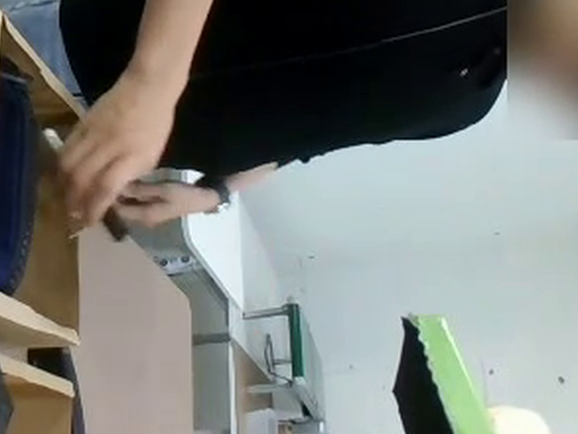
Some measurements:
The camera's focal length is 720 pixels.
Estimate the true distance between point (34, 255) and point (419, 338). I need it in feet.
Approx. 1.8 feet

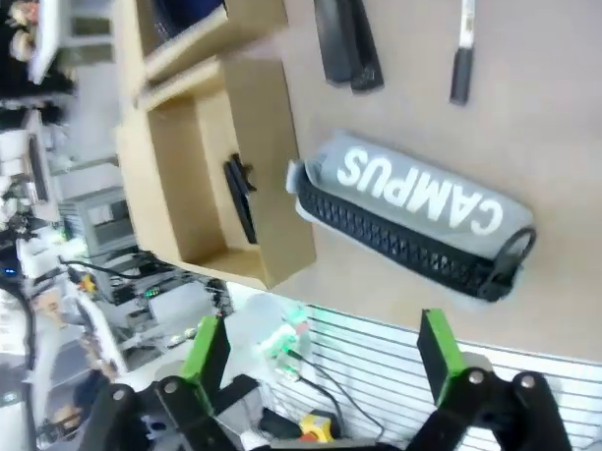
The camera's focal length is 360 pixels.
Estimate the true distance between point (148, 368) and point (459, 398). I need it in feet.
Approx. 1.9 feet

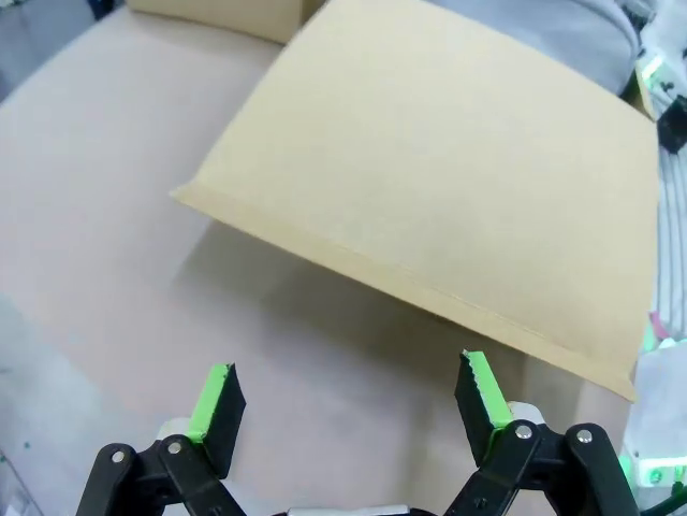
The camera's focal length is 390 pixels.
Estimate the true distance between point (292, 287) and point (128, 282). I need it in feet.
Approx. 0.3 feet

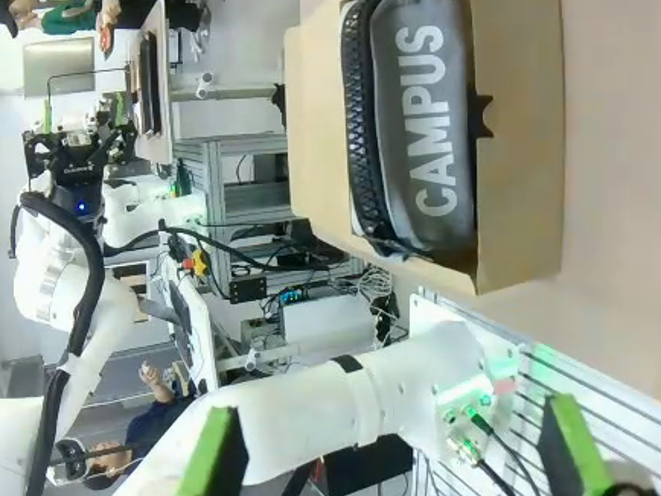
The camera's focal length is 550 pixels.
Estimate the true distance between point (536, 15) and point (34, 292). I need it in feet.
Approx. 2.3 feet

